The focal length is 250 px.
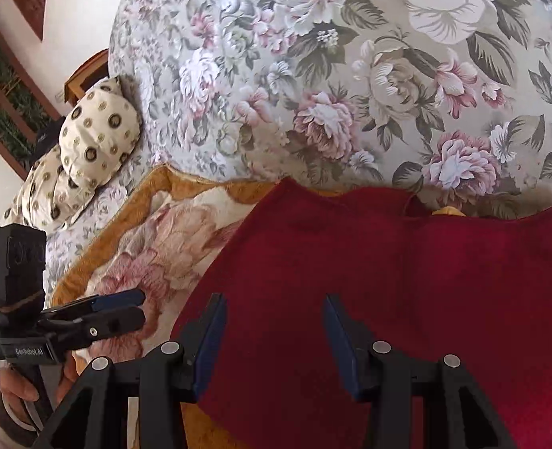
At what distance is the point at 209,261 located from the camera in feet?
1.012

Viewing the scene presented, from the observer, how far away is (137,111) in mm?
518

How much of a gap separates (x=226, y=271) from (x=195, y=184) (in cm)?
33.3

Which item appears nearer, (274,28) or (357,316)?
(357,316)

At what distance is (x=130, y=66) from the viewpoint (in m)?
0.451

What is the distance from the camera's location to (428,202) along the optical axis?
224 millimetres

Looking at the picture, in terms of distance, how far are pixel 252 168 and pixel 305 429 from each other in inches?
13.63

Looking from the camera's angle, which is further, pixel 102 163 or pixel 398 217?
pixel 102 163

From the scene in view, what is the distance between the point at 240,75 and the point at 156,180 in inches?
13.69

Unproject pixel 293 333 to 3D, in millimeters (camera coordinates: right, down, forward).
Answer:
(13, 80, 170)

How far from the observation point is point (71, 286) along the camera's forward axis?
0.403 m

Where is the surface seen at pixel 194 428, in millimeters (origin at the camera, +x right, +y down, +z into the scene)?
(-77, 191, 163)

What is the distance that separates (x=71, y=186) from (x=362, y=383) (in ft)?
2.085

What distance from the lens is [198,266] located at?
0.311 meters

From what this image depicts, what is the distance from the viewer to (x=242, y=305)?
0.200 meters

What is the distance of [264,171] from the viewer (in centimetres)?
36.6

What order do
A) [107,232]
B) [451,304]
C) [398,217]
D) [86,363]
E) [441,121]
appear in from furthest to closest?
[107,232] → [86,363] → [398,217] → [441,121] → [451,304]

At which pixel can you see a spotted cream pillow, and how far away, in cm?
(97, 130), 42.7 cm
